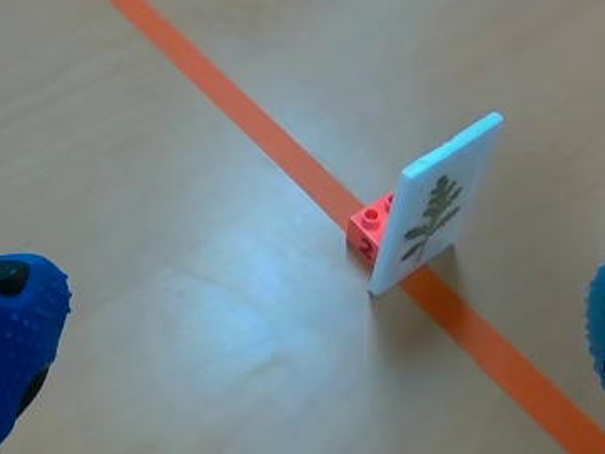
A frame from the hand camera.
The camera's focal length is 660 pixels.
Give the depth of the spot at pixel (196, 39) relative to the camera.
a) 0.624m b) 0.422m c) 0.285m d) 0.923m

b

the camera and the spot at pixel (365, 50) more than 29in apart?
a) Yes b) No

b

